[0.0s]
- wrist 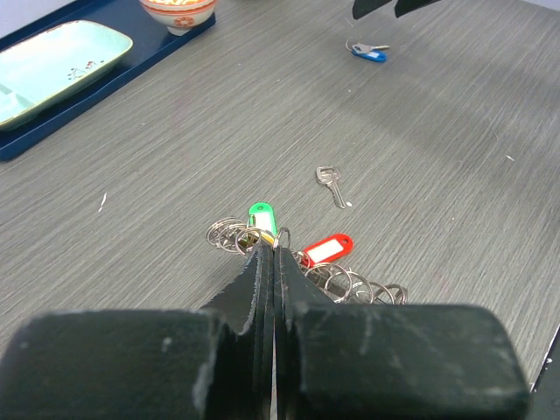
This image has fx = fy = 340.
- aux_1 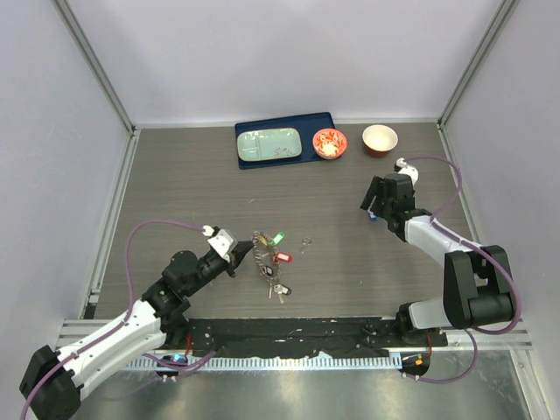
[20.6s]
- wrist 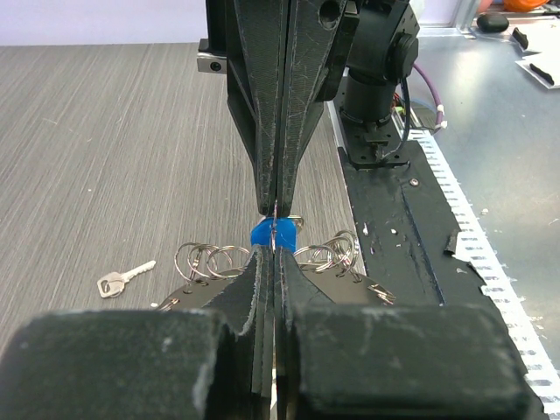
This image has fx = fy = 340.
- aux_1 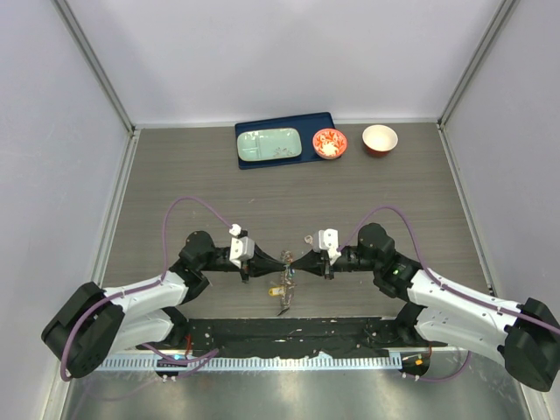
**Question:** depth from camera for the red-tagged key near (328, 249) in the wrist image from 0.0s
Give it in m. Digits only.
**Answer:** 0.286

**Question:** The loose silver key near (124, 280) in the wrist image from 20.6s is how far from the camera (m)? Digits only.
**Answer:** 0.308

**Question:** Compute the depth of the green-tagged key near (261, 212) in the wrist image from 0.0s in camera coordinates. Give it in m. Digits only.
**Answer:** 0.308

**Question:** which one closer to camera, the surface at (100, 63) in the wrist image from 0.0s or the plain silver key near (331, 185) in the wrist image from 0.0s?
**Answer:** plain silver key near (331, 185) in the wrist image from 0.0s

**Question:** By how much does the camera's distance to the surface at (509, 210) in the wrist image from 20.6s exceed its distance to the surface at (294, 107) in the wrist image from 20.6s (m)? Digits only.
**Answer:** 0.227

